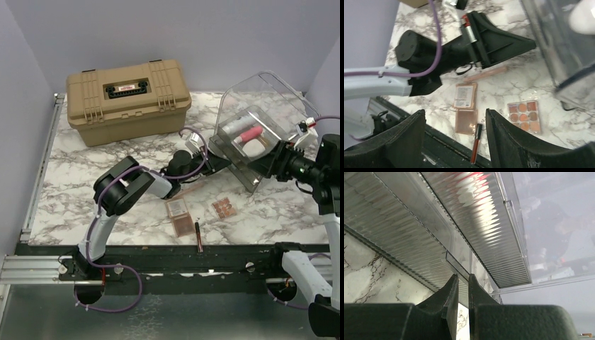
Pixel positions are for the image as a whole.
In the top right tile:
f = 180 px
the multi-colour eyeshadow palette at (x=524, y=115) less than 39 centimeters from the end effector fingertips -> Yes
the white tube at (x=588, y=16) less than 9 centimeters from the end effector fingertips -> No
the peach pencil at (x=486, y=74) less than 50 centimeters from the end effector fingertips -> Yes
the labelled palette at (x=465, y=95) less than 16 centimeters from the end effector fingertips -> No
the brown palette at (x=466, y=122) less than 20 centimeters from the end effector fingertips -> No
